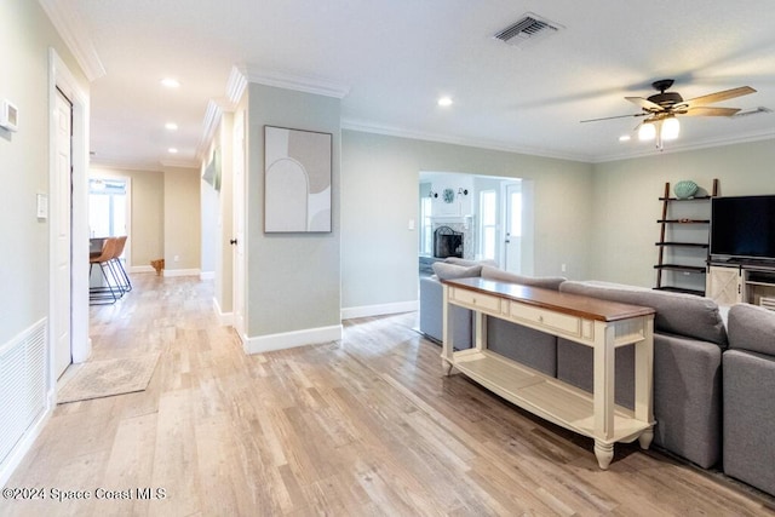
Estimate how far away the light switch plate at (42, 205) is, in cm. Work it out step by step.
Opposite edges: (42, 193), (42, 220)
Real size ≈ 15.0 cm
Size in the image = 220 - 193 = 27 px
Focal length ≈ 390 px
Depth = focal length · real size / size in the image = 390 · 15.0 / 27 = 216.7 cm
